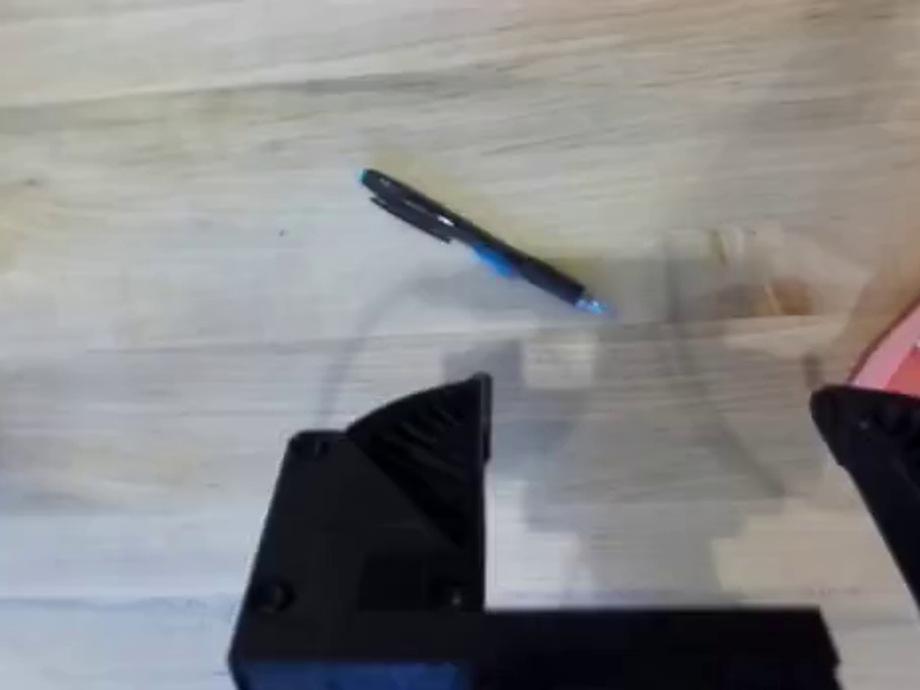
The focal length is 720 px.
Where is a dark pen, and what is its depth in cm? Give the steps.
Location: (398, 198)
Endpoints: (362, 179), (606, 315)
Apparent size = √((606 − 362)² + (315 − 179)²) = 279 px
True size ≈ 14.5 cm
Depth = focal length × true size ÷ apparent size = 720 × 14.5 ÷ 279 = 37.4 cm
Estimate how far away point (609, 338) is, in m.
0.37
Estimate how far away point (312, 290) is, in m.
0.38
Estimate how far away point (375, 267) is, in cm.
37.7
